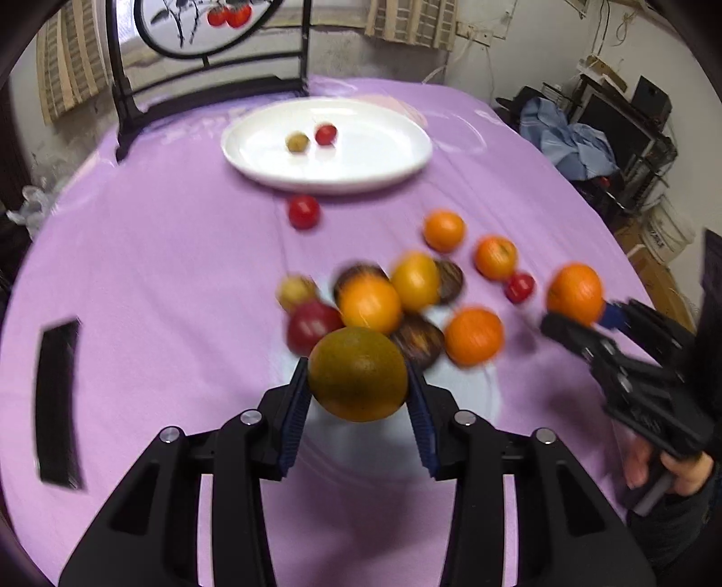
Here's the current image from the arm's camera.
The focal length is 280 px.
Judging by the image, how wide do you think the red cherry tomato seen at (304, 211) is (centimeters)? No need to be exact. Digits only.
3
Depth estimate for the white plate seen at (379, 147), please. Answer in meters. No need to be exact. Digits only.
0.32
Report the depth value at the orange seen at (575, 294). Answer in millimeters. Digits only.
124
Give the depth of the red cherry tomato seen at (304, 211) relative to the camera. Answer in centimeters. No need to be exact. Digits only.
22
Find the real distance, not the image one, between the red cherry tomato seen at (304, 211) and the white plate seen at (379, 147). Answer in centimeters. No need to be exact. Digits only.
18
